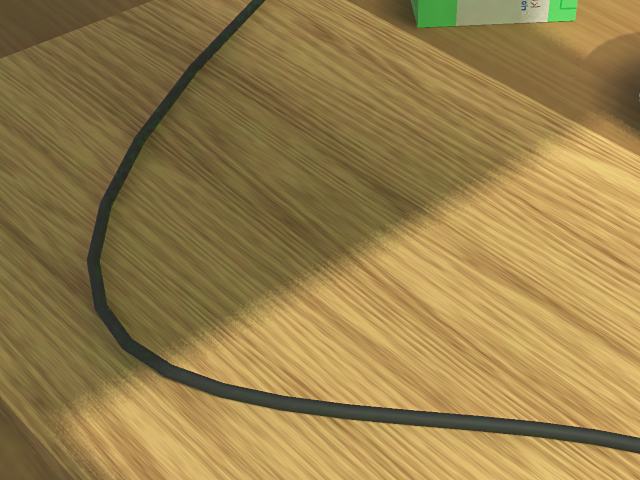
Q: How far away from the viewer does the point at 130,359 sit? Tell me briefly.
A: Somewhere near 38.2 cm.
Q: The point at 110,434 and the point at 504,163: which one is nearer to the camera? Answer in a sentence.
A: The point at 110,434 is nearer the lens.
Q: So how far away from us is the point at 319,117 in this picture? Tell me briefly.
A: 48.7 cm from the camera.
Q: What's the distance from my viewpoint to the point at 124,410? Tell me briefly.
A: About 36.5 cm.
